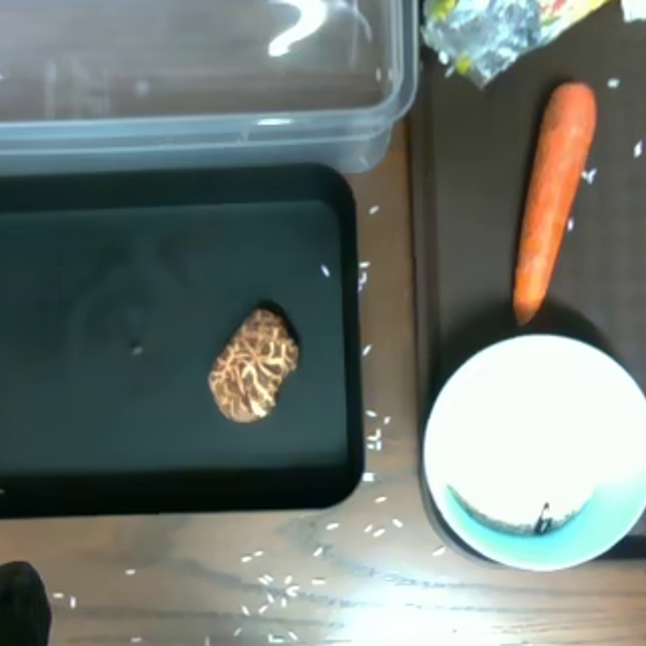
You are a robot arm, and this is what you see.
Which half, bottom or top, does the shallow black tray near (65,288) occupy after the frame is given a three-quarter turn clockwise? bottom
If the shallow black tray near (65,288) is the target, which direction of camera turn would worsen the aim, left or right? right
